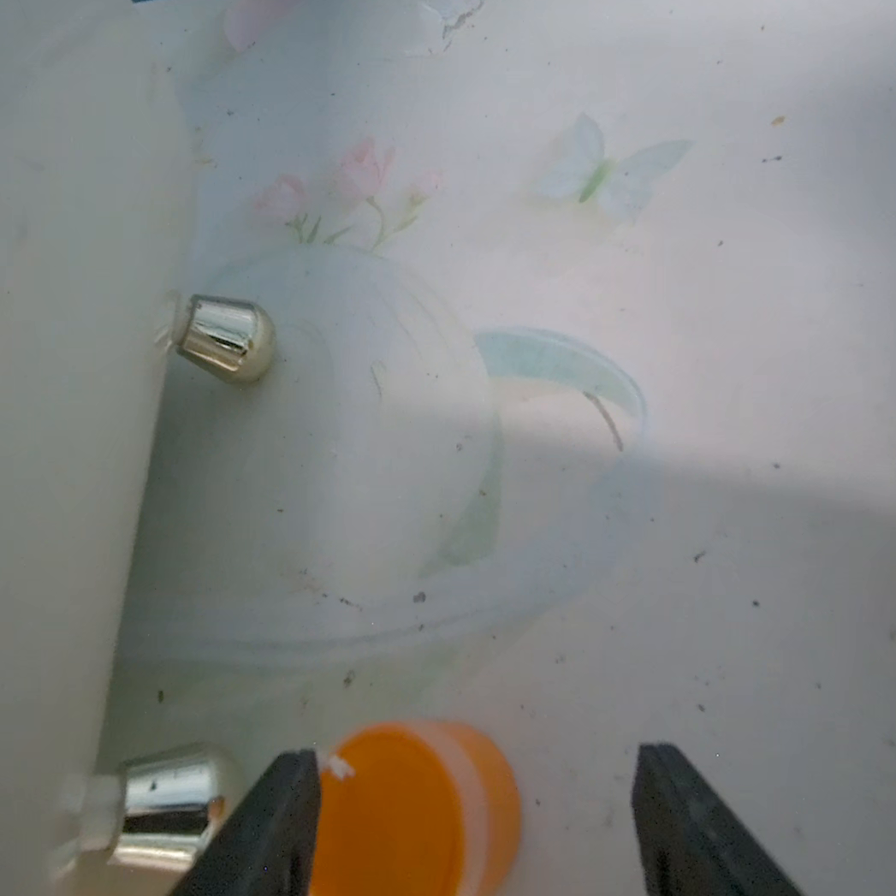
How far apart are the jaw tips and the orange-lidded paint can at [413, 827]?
roughly 1.2 cm
